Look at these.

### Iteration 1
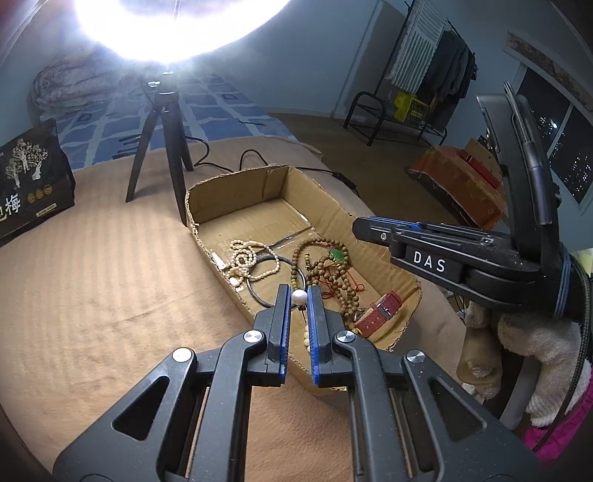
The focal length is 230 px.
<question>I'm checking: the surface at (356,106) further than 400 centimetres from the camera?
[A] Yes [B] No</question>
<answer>[B] No</answer>
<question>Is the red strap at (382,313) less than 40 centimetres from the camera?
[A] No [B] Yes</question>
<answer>[B] Yes</answer>
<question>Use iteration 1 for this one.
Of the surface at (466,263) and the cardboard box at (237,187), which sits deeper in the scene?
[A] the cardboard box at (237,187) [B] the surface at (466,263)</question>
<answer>[A] the cardboard box at (237,187)</answer>
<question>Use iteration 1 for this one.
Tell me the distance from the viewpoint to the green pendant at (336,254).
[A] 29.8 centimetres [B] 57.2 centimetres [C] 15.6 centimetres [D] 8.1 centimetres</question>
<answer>[A] 29.8 centimetres</answer>

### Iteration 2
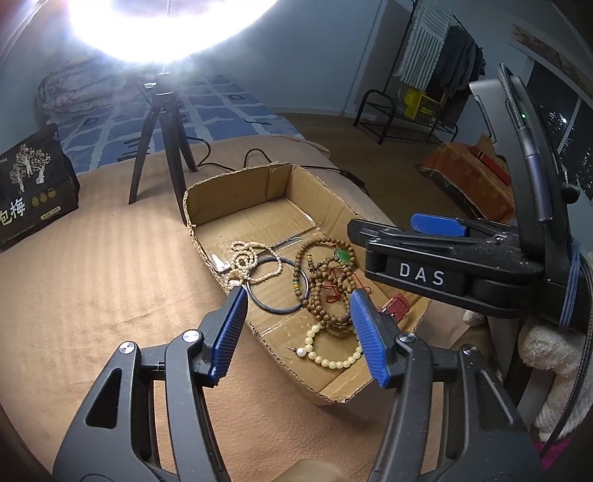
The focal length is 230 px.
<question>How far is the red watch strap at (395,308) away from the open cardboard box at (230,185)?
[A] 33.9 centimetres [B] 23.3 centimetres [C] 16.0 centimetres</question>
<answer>[B] 23.3 centimetres</answer>
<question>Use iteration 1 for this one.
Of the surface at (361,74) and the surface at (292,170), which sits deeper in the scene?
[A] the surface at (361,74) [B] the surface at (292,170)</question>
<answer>[A] the surface at (361,74)</answer>
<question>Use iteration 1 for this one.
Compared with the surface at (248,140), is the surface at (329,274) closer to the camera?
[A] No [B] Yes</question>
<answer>[B] Yes</answer>
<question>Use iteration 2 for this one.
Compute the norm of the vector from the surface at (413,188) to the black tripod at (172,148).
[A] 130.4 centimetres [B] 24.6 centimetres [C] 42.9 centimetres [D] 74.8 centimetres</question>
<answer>[A] 130.4 centimetres</answer>
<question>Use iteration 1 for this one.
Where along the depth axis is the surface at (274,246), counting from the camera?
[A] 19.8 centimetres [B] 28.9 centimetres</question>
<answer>[B] 28.9 centimetres</answer>
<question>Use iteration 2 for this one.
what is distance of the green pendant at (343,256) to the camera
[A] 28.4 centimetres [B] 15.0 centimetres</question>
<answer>[A] 28.4 centimetres</answer>
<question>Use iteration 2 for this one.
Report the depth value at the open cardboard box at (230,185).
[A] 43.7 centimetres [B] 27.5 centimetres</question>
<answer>[B] 27.5 centimetres</answer>
